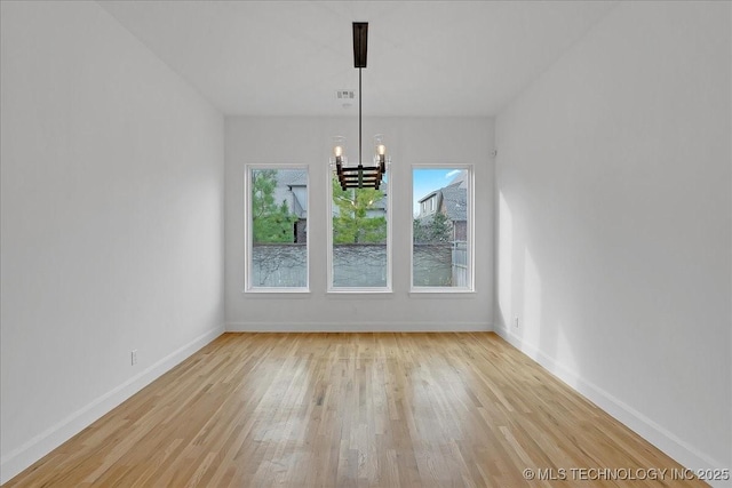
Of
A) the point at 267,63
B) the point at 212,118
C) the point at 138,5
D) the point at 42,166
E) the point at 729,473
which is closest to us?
the point at 729,473

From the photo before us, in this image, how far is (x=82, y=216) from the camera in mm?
3172

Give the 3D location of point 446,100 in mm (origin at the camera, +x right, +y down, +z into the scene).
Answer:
(1026, -1835, 5633)

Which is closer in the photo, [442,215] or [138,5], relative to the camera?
[138,5]

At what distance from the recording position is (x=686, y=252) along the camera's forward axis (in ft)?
8.73

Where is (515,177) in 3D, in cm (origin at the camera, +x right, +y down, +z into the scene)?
(188, -83, 556)

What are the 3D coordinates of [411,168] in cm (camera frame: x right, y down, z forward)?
(66, -111, 648)

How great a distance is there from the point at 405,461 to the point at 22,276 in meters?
2.51

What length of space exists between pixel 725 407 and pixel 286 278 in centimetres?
526

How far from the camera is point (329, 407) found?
137 inches

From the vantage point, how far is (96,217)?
3332mm

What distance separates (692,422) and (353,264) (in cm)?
460

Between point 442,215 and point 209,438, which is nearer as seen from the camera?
point 209,438

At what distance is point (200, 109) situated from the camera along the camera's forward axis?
5469mm

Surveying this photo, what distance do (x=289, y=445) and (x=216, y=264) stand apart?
372 cm

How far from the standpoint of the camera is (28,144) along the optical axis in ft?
8.71

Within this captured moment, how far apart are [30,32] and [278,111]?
358 centimetres

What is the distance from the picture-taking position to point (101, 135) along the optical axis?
3.41 m

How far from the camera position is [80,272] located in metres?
3.14

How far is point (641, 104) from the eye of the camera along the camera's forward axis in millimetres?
3094

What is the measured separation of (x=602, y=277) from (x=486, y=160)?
10.7ft

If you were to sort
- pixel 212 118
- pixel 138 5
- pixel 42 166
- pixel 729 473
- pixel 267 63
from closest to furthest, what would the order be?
pixel 729 473 < pixel 42 166 < pixel 138 5 < pixel 267 63 < pixel 212 118

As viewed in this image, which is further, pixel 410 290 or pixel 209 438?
pixel 410 290
